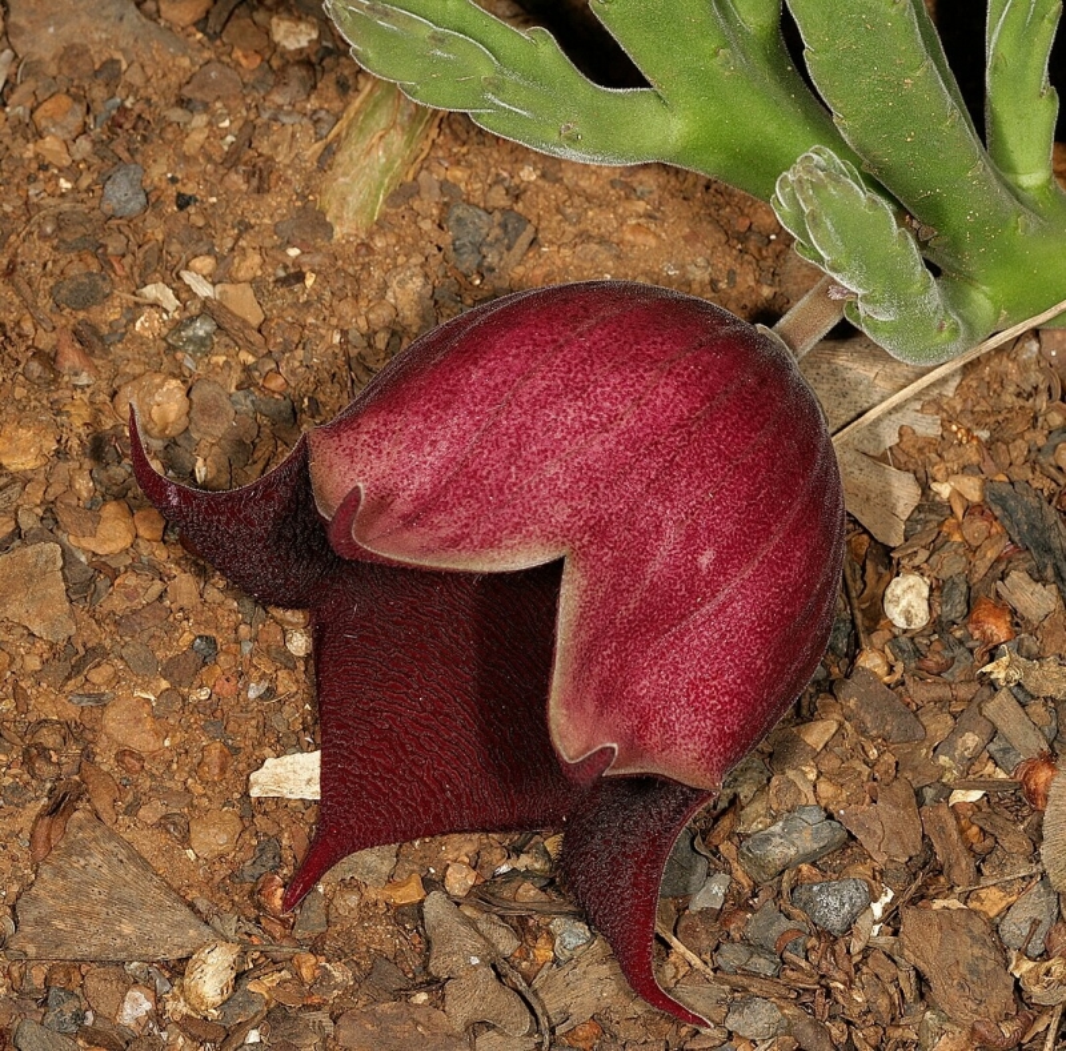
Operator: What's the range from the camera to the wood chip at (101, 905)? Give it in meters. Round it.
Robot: Its depth is about 0.25 meters.
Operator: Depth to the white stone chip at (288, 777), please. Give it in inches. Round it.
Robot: Around 10 inches.
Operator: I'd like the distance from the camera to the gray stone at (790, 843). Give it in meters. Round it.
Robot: About 0.25 meters from the camera.
